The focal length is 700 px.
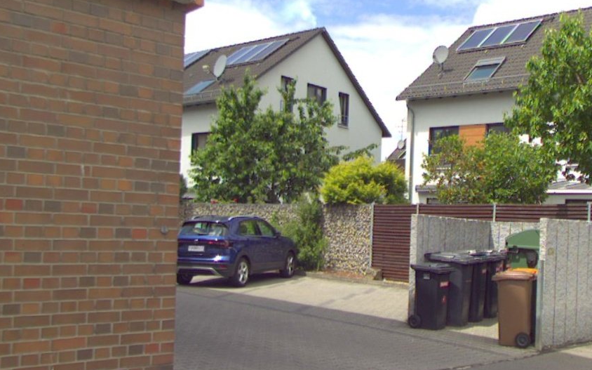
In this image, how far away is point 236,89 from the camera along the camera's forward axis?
2600cm

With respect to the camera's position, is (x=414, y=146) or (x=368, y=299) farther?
(x=414, y=146)

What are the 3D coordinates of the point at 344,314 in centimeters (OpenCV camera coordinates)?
(76, 197, 1084)

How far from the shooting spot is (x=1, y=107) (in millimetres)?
4567

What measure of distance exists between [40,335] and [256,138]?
71.8 ft

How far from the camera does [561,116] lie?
13163 mm

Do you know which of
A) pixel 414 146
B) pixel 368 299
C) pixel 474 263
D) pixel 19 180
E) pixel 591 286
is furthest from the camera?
pixel 414 146

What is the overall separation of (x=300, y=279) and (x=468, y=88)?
13.5 m

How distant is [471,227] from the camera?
1246 cm

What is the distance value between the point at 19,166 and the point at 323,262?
14322 mm

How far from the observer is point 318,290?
14.7m

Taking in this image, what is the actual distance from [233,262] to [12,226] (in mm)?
10797

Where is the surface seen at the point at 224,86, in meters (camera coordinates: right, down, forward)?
(-3.15, -4.17, 31.30)

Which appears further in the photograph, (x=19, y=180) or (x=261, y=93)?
(x=261, y=93)

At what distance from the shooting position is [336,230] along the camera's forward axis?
18.5m

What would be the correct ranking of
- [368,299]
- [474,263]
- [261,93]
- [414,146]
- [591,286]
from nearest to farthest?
[591,286]
[474,263]
[368,299]
[261,93]
[414,146]

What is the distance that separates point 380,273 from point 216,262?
13.6 ft

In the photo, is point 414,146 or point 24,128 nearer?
point 24,128

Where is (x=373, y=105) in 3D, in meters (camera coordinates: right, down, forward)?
(4.22, -4.07, 37.74)

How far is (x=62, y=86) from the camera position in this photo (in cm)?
482

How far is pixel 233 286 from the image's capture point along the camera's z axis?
15361 millimetres

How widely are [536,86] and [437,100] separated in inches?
567

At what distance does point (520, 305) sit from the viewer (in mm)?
8610
